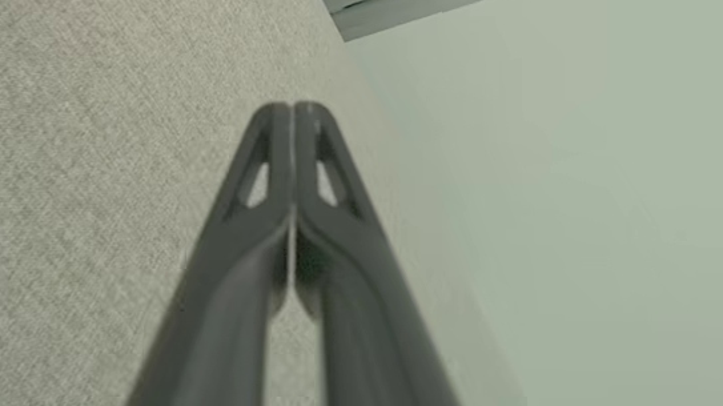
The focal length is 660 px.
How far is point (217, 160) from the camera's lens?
25.6cm

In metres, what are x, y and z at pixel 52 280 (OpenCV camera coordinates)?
(-0.084, 0.022, 0.176)

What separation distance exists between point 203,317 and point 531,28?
2.413ft

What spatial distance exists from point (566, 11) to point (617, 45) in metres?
0.07

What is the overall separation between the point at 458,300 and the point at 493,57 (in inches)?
13.25

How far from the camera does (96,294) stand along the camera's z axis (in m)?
0.19

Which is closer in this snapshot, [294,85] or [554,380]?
[294,85]

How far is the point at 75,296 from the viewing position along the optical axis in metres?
0.18

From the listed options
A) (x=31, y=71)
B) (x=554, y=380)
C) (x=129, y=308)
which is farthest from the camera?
(x=554, y=380)

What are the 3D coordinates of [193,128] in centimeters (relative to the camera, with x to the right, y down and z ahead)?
(-6.3, -2.8, 24.4)

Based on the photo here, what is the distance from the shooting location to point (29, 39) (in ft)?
0.58

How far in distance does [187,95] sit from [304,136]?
0.557 feet

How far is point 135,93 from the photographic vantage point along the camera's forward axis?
0.22 metres

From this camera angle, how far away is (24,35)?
176 mm

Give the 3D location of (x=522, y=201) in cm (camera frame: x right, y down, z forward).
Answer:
(21.7, -0.6, 91.8)

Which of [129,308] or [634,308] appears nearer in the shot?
[129,308]

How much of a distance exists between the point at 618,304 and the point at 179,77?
36.84 inches

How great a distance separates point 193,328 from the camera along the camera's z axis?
66mm

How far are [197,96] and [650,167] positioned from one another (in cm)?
73.8

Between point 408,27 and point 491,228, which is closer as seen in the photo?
point 408,27

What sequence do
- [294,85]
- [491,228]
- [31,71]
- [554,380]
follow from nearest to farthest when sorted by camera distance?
[31,71] → [294,85] → [491,228] → [554,380]

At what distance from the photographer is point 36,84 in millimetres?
178

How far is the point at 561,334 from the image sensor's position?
1108 millimetres
